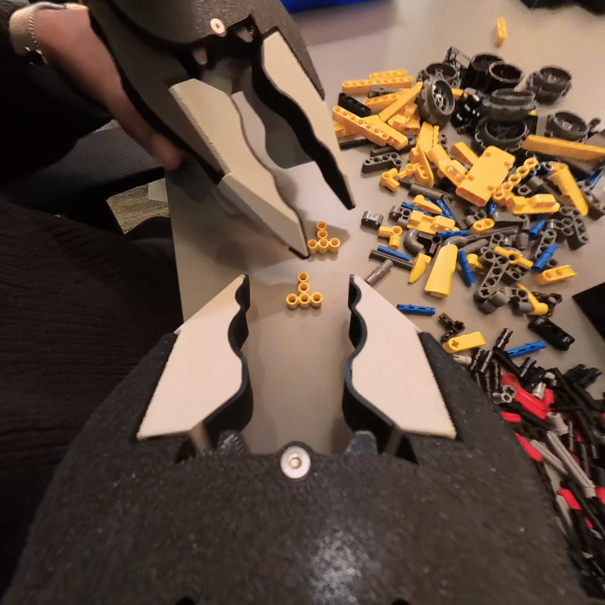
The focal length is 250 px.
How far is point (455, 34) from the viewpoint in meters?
0.301

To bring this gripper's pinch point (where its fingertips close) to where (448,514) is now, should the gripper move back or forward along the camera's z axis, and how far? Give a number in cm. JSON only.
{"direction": "back", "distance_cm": 10.7}

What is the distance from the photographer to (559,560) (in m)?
0.043

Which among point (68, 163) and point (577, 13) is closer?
point (68, 163)

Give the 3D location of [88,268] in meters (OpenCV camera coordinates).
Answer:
(-0.140, -0.022, 0.166)

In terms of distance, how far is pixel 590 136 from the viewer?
0.729ft

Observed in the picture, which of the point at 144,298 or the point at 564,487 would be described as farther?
the point at 144,298

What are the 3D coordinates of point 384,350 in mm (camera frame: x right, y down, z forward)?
(27, 16, 85)

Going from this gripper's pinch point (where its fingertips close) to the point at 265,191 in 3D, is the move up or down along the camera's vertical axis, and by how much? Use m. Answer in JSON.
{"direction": "up", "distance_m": 0.045}

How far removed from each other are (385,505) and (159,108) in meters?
0.158

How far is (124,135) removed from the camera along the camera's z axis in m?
0.294

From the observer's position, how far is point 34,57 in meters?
0.159

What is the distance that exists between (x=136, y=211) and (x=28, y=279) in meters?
1.204

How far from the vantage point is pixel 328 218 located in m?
0.199

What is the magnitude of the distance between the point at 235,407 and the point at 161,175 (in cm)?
31.4

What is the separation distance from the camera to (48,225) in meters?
0.167

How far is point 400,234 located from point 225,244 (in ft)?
0.422

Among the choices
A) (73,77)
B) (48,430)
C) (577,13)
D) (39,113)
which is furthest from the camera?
(577,13)

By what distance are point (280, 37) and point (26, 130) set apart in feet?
0.664

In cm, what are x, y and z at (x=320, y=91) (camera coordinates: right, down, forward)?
(1.1, -12.7, 15.3)

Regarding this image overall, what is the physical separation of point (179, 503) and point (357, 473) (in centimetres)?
3.4

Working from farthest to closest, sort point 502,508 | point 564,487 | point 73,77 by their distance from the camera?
point 73,77
point 564,487
point 502,508

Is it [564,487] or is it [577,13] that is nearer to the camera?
[564,487]

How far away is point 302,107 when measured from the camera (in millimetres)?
147

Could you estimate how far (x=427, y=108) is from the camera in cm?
22.1

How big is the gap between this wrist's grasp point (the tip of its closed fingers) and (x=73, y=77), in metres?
0.187

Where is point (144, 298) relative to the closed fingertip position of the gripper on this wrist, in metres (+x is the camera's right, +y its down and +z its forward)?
(-0.113, 0.012, 0.029)
